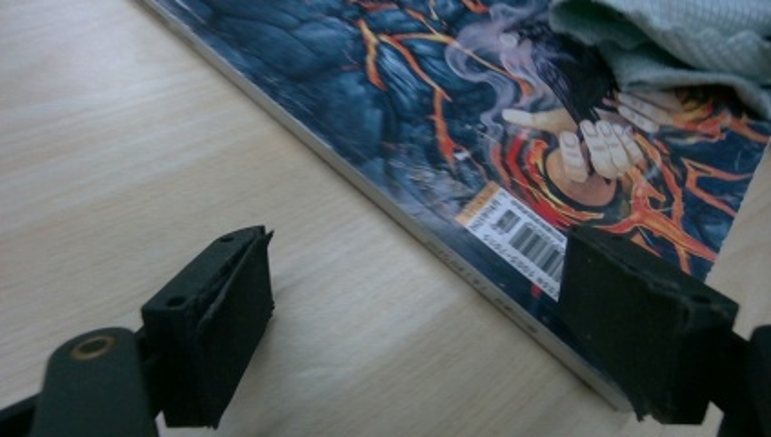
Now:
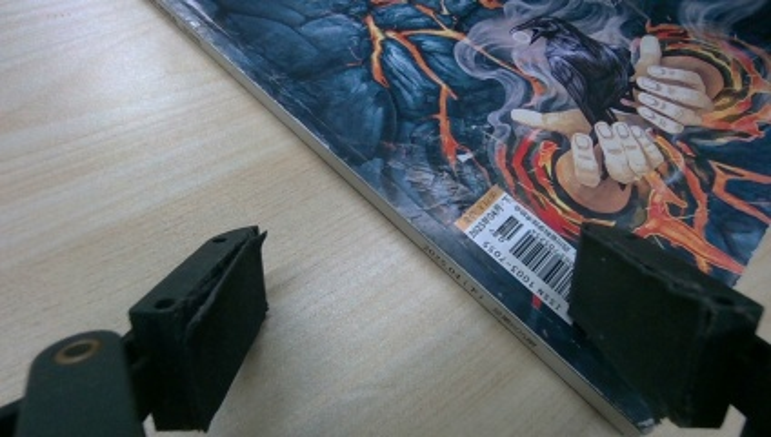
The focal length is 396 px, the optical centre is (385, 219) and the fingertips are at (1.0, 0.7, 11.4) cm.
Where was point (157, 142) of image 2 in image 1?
[125, 129]
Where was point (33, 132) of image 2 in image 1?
[0, 115]
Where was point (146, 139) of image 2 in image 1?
[114, 126]
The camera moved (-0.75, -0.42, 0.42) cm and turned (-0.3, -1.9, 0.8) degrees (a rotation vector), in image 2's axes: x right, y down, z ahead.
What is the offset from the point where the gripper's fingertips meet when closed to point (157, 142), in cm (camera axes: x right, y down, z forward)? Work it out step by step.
In image 1: (125, 129)
Lens distortion: small
Corrected for the turn = (125, 129) rotated by (0.3, 1.9, -0.8) degrees = (142, 132)
Disparity in x = 142 - 157 = -15 px
Pixels from centre = 142 - 385 = -243 px
Depth = (focal length * move right - pixels from centre * move ahead) / disparity = (396 * (-0.75) - (-243) * 0.42) / (-15) = (-297 - (-102.06)) / (-15) = -194.94 / (-15) = 13.0 cm
Right of the camera = (x - centre x) * depth / focal length = (157 - 385) * 13.0 / 396 = -7.5 cm
Down from the camera = (y - centre y) * depth / focal length = (142 - 219) * 13.0 / 396 = -2.5 cm
From the fingertips = (right, down, depth) - fingertips = (-7.5, -2.5, 13.0) - (1.0, 0.7, 11.4) = (-8.5, -3.2, 1.6) cm
Between the fingers? no
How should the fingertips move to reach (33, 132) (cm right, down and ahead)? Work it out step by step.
In image 1: (0, 115)
Lens distortion: small
Corrected for the turn = (0, 115) rotated by (0.3, 1.9, -0.8) degrees = (23, 121)
Disparity in y = 121 - 132 = -11 px
Pixels from centre = 121 - 219 = -98 px
Depth = (focal length * move down - pixels from centre * move ahead) / disparity = (396 * (-0.42) - (-98) * 0.42) / (-11) = (-166.32 - (-41.16)) / (-11) = -125.16 / (-11) = 11.4 cm
Right of the camera = (x - centre x) * depth / focal length = (33 - 385) * 11.4 / 396 = -10.1 cm
Down from the camera = (y - centre y) * depth / focal length = (132 - 219) * 11.4 / 396 = -2.5 cm
From the fingertips = (right, down, depth) - fingertips = (-10.1, -2.5, 11.4) - (1.0, 0.7, 11.4) = (-11.1, -3.2, 0.0) cm
Between the fingers? no
